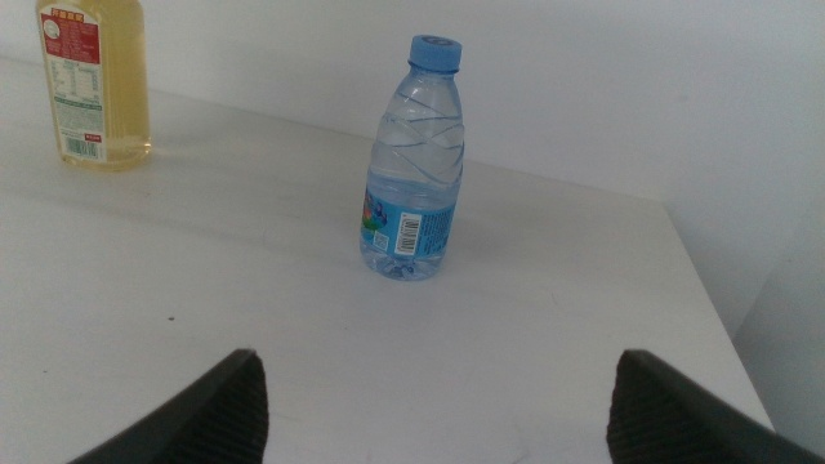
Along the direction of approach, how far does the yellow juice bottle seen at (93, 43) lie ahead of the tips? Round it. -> 13 in
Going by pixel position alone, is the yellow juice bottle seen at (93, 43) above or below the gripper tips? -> above
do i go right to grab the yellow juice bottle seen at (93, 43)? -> nope
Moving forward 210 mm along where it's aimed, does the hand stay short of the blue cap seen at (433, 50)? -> yep
